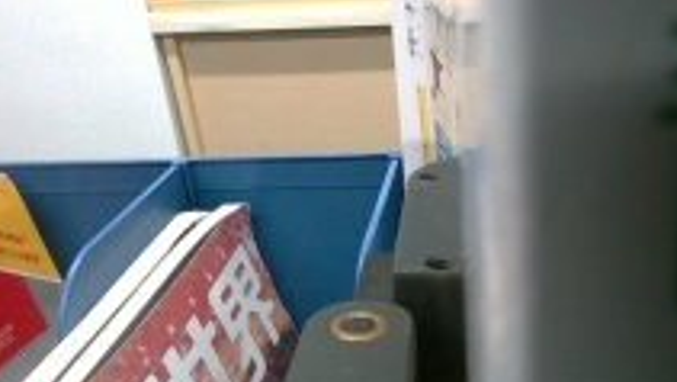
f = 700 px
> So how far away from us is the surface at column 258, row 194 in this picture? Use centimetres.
27.6cm.
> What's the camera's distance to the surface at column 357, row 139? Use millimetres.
1491mm.
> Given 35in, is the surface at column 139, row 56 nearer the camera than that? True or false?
False.
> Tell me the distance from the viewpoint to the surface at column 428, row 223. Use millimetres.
106mm.
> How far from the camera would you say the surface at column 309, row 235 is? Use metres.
0.279m.
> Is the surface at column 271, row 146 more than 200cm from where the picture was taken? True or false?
False.
